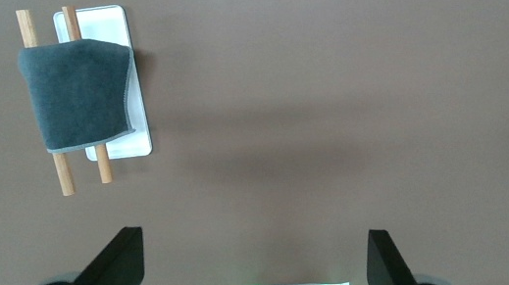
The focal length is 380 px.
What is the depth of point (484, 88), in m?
0.605
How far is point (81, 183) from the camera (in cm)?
64.1
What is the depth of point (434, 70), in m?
0.598
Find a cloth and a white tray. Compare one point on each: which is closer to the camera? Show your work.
Cloth: at (76, 78), depth ≈ 48.0 cm
White tray: at (103, 23), depth ≈ 57.9 cm
Compare the depths: 48.0 < 57.9
Closer: cloth
